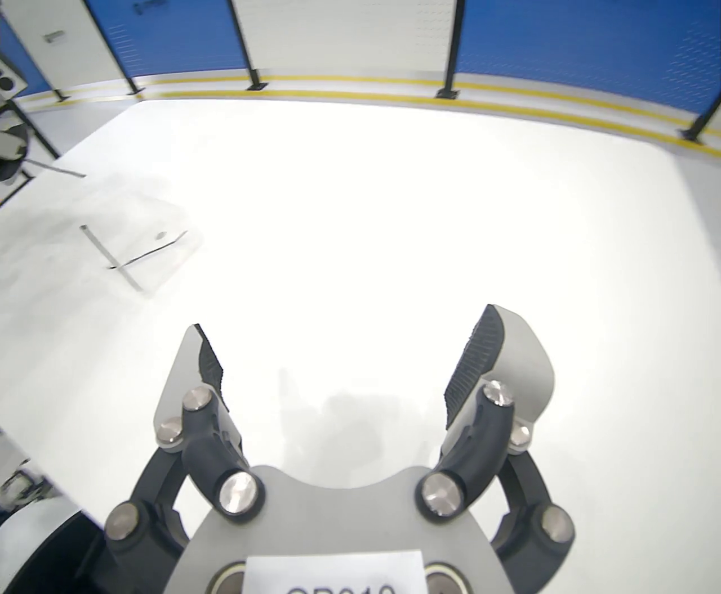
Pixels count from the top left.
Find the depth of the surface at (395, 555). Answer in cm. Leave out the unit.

4.8

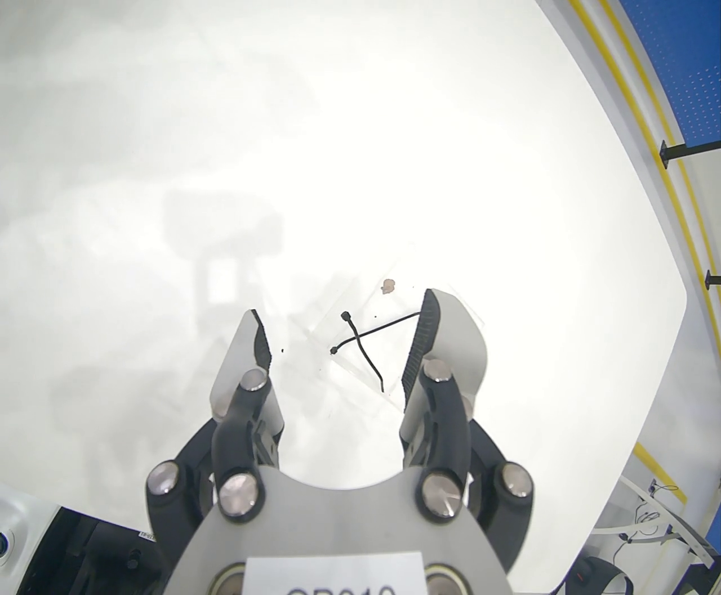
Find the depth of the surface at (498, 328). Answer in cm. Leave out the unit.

28.7

